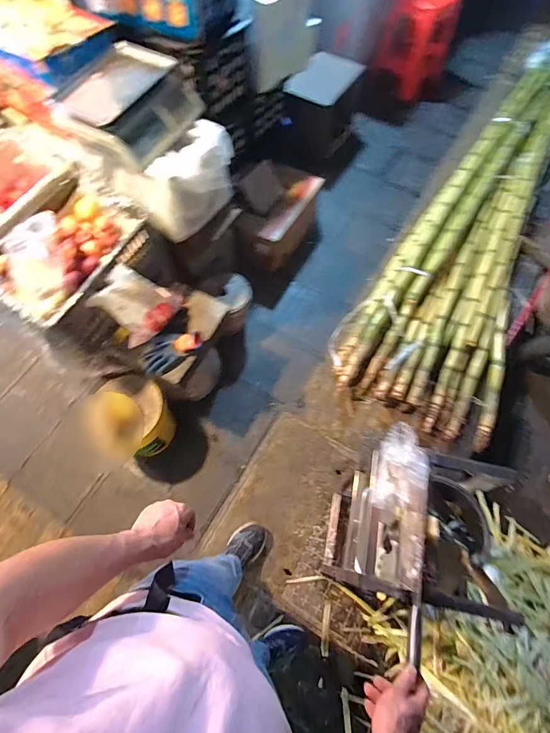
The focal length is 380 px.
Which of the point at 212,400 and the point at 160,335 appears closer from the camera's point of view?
the point at 160,335

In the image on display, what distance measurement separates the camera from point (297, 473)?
1533mm

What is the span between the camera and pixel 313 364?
1.76m

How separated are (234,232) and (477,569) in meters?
1.48

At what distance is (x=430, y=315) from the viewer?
1.80 m

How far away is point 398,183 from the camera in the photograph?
2.38m

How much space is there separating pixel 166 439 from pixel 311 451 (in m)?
0.58

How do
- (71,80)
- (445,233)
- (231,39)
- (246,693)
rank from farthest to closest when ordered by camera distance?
1. (445,233)
2. (231,39)
3. (71,80)
4. (246,693)

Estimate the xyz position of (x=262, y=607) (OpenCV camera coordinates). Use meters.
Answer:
(-0.043, 0.839, 1.328)

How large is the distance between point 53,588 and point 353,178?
251.4 cm

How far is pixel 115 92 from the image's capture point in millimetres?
1203

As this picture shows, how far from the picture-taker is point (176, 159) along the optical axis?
120.9cm

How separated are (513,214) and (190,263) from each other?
5.797 ft

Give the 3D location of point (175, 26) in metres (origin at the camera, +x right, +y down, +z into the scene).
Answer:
(-0.330, -1.127, 1.263)

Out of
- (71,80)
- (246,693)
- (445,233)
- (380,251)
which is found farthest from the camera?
(380,251)

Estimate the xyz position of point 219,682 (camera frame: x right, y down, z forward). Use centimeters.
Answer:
(-5.3, 30.1, 36.3)

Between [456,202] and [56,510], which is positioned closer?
[56,510]

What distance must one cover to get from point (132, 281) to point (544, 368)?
6.500 ft

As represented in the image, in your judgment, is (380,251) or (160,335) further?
(380,251)

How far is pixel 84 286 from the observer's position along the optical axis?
1.19 meters

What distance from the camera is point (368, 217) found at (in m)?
2.26

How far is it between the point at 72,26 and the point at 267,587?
6.577ft

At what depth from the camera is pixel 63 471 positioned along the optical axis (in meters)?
1.50
